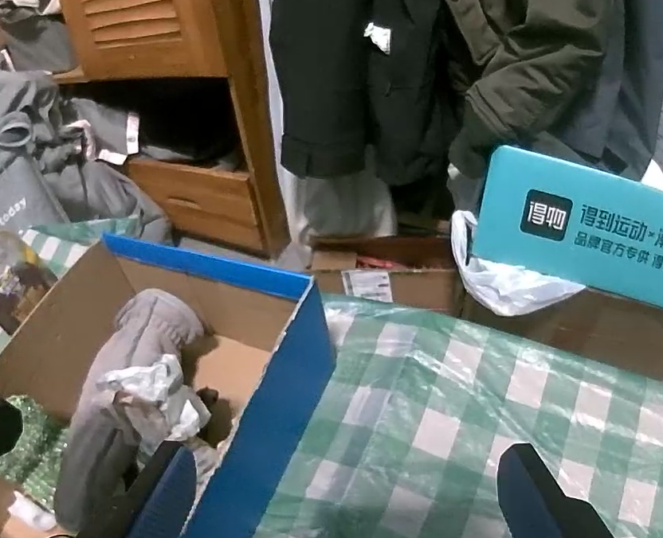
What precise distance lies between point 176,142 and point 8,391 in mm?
881

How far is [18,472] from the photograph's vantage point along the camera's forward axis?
331 mm

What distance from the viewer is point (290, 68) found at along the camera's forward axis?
59.1 centimetres

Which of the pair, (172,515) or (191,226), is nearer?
(172,515)

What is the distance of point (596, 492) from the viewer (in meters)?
0.310

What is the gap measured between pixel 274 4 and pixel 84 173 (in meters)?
0.627

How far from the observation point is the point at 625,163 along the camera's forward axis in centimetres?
46.9

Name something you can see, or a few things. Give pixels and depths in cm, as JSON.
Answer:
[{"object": "blue box wall", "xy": [240, 486], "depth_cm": 27.7}]

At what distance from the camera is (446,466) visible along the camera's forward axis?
336mm

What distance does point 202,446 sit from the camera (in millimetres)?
313

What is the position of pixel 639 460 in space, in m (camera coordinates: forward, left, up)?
(0.316, -0.248, -0.148)

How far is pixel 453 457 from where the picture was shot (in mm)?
341

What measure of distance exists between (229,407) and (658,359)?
0.569 m

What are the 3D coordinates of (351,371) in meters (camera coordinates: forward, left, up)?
(0.404, -0.016, -0.085)

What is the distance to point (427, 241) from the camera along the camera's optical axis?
2.808 feet

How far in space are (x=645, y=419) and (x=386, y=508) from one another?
229 millimetres

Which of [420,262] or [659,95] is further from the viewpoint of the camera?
[420,262]
